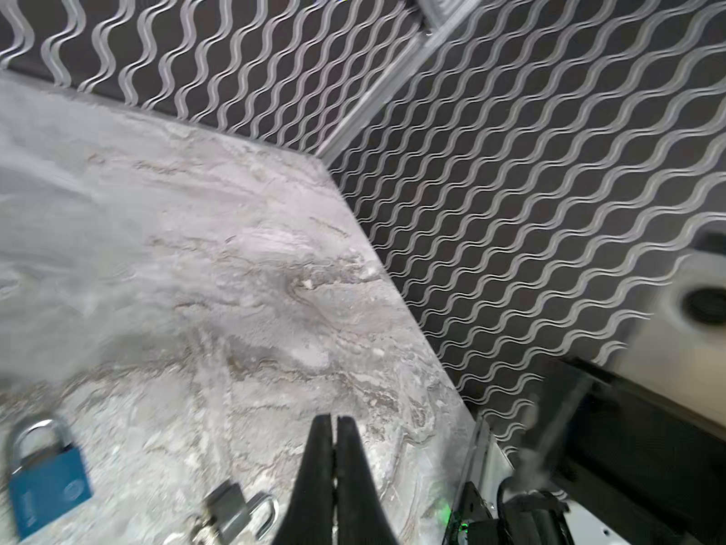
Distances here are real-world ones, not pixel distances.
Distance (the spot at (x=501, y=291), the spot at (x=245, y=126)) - 64 centimetres.
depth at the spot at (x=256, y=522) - 29 centimetres.
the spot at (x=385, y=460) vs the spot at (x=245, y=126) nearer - The spot at (x=385, y=460).
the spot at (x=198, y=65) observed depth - 45 centimetres.
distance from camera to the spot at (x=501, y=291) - 69 centimetres.
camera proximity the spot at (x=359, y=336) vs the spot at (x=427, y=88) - The spot at (x=359, y=336).
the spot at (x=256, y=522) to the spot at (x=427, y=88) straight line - 79 centimetres.
